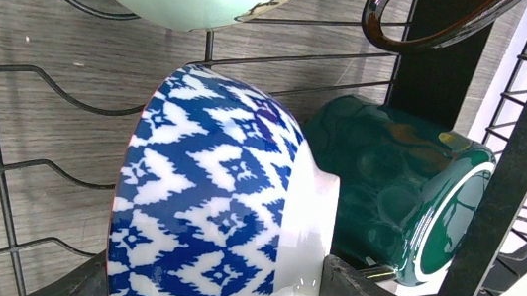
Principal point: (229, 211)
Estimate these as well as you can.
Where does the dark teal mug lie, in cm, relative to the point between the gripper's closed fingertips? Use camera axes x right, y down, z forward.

[9.0, -3.7, 5.3]

